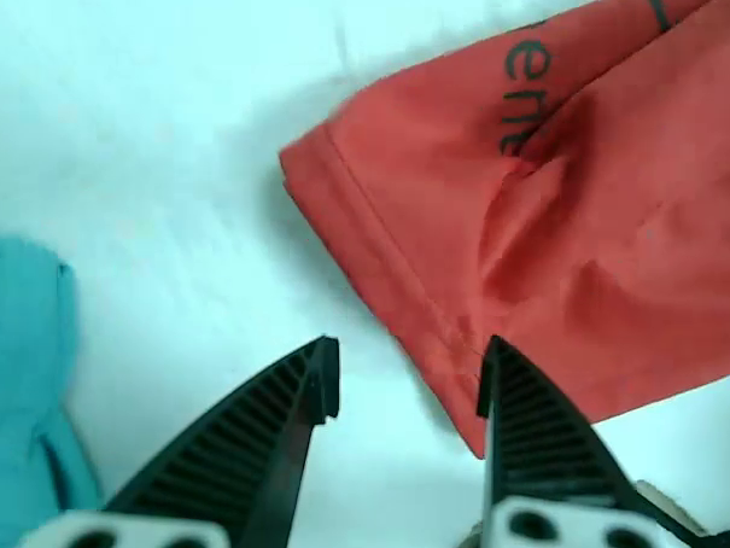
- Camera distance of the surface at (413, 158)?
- Approx. 7 inches
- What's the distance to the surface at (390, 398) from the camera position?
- Approx. 9 inches
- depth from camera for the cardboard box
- Cardboard box not found
